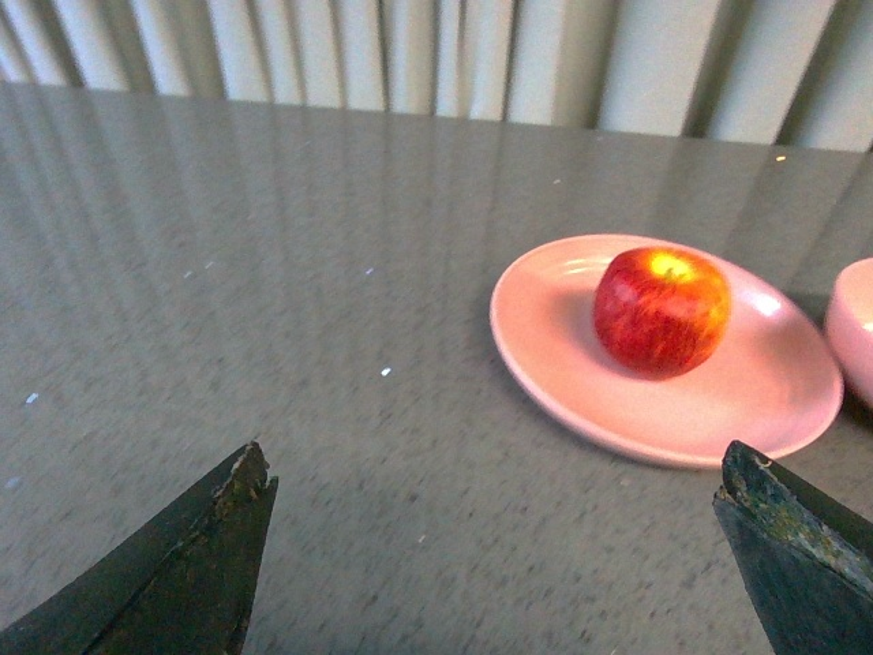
Before I pick it up, is the apple wider than 0.027 m?
Options: No | Yes
-> Yes
What's the camera's distance to the apple?
Options: 0.274 m | 0.582 m
-> 0.274 m
